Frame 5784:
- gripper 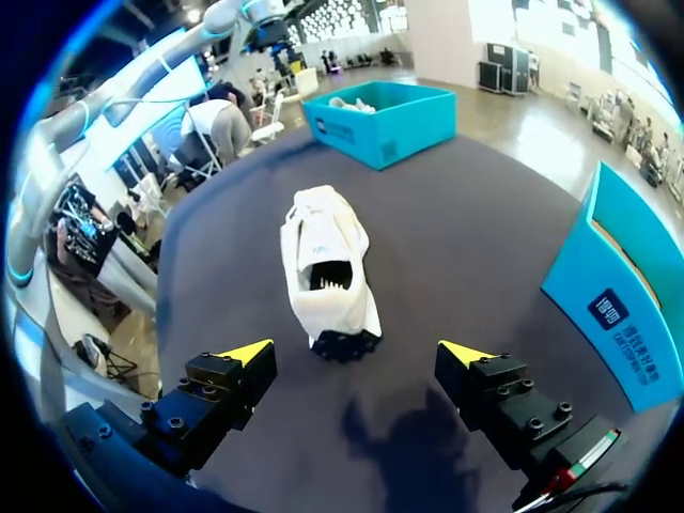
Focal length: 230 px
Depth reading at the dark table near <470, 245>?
12.9 inches
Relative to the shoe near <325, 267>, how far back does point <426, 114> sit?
5.7 inches
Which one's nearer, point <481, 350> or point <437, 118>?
point <481, 350>
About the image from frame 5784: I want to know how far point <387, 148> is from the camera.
17.8 inches
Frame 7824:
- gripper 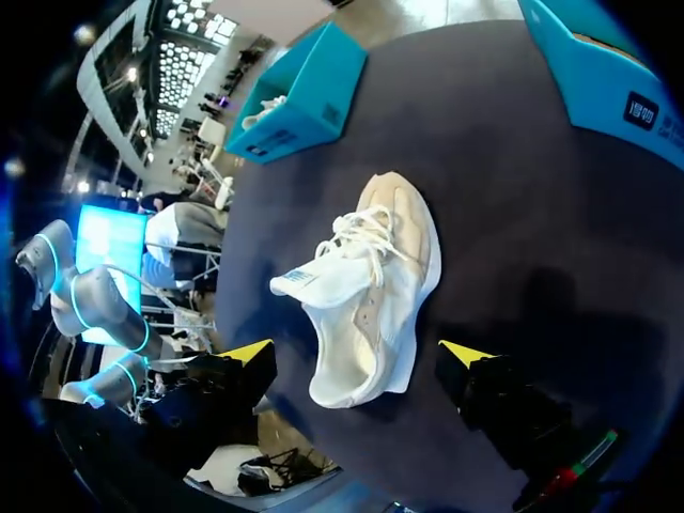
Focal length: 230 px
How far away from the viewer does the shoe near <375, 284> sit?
7.8 inches
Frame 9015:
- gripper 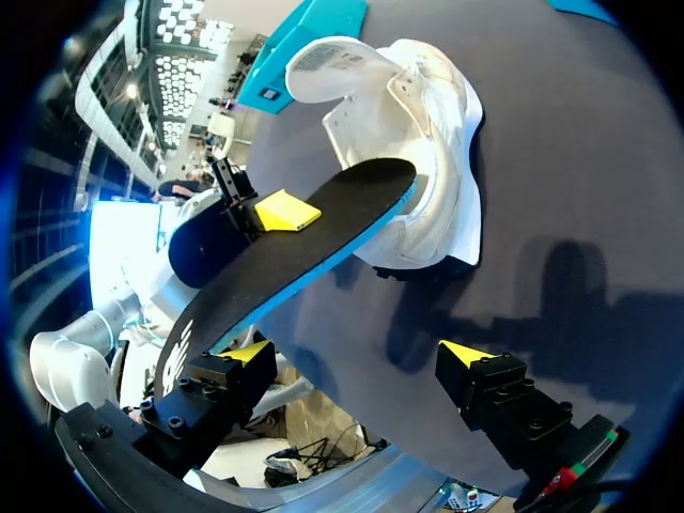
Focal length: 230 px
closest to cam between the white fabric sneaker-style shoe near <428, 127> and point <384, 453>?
the white fabric sneaker-style shoe near <428, 127>
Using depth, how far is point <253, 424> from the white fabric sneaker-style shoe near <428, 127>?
121.1 inches
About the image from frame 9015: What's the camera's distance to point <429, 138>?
4.8 inches
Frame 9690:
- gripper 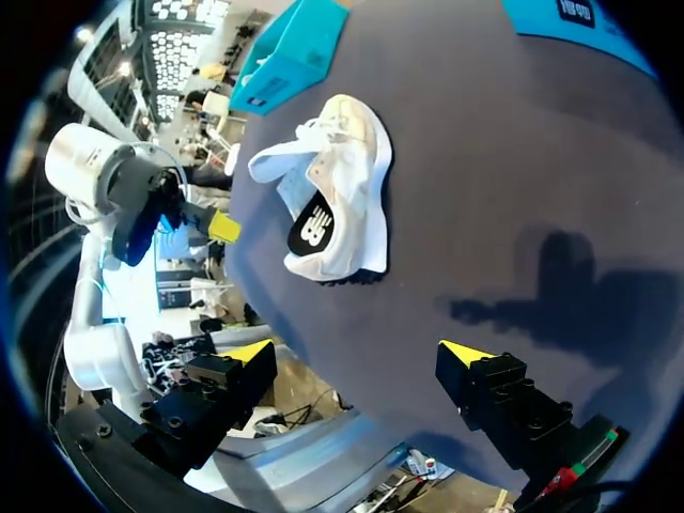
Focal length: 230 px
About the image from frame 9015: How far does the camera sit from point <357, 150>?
6.9 inches
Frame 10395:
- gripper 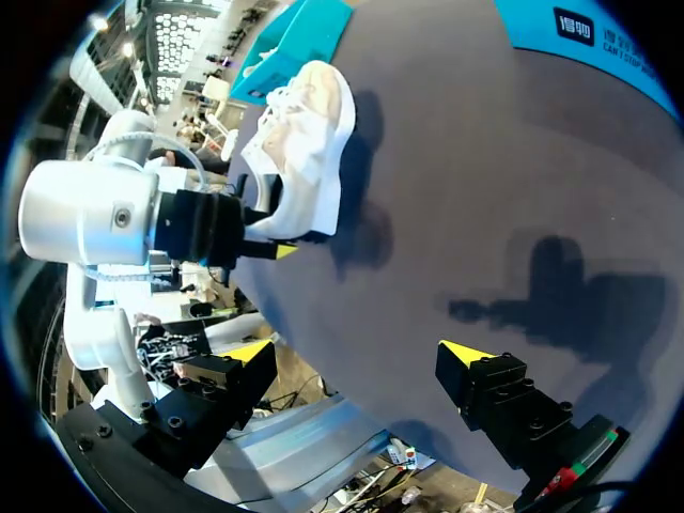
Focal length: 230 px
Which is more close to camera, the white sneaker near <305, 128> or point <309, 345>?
the white sneaker near <305, 128>
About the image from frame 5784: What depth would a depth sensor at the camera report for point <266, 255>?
15.6 inches
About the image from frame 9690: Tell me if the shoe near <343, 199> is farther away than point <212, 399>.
yes
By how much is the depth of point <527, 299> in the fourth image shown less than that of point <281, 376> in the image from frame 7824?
10.5 inches
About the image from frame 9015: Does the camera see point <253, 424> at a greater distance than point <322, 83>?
yes
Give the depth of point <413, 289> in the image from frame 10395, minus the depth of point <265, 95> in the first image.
-142.0 inches
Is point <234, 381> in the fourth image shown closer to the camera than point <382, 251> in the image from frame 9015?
yes
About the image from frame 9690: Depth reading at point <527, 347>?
6.9 inches
